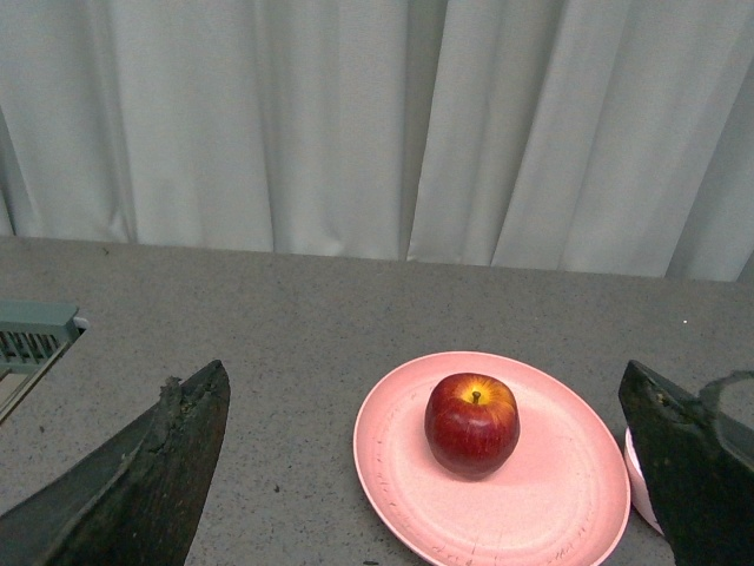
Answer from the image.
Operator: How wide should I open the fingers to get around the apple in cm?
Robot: 7.3
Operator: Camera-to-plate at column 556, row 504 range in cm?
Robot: 37.8
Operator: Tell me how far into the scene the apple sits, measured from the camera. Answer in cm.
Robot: 35.5
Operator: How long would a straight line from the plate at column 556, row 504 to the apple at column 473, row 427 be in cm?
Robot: 10.3
